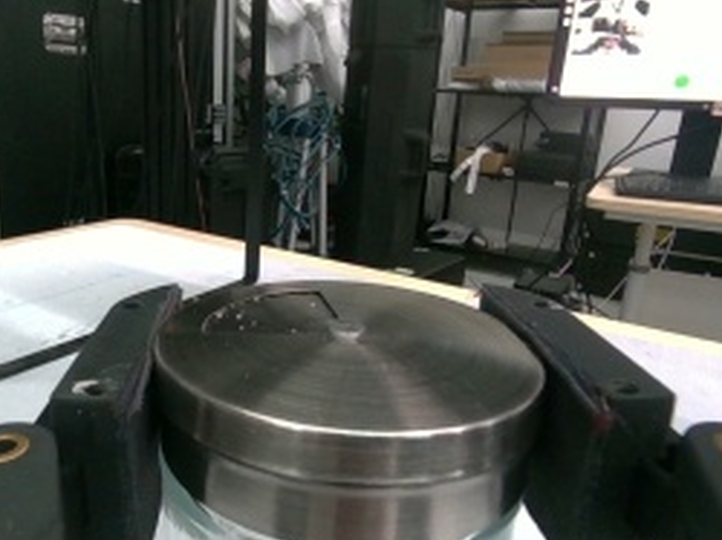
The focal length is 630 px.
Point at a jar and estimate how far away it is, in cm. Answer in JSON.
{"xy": [345, 394], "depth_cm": 7.2}
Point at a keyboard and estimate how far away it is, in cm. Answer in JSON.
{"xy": [714, 192], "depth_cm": 111.3}
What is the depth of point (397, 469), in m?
0.07
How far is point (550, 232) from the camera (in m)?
2.94
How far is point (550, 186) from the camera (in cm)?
288.6
